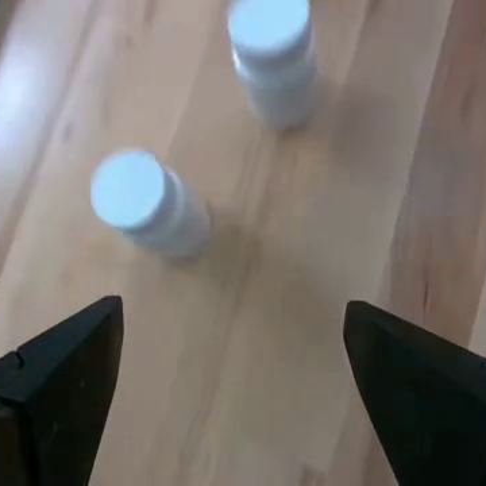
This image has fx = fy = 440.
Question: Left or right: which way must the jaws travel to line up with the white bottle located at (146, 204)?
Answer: left

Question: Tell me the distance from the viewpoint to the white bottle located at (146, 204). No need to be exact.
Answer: 7 inches

